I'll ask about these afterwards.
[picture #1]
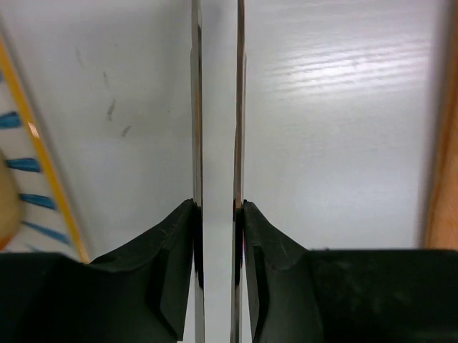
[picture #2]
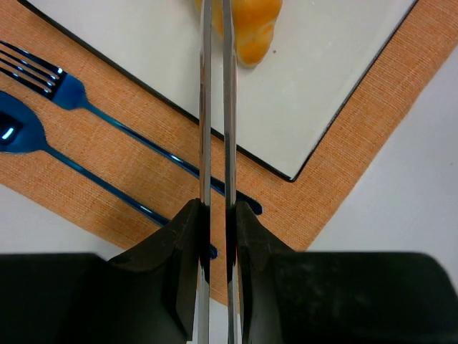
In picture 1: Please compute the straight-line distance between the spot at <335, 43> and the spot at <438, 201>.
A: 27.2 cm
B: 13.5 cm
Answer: B
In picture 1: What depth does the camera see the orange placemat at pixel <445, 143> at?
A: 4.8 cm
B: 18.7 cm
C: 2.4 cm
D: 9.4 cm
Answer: B
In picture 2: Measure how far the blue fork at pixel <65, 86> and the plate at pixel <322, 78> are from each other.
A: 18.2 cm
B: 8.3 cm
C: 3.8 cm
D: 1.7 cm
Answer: A
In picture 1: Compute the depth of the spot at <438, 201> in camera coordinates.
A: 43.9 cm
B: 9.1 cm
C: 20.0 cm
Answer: C
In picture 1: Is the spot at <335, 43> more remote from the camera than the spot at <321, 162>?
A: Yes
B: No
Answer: B
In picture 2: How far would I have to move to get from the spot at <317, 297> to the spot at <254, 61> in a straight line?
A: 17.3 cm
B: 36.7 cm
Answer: A
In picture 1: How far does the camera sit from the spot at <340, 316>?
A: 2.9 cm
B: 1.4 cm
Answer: A
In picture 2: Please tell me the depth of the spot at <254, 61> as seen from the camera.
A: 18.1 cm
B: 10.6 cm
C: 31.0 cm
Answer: A
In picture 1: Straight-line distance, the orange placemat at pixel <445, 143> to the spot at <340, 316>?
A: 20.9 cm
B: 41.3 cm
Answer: A
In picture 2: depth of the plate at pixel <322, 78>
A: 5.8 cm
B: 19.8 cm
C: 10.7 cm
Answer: B
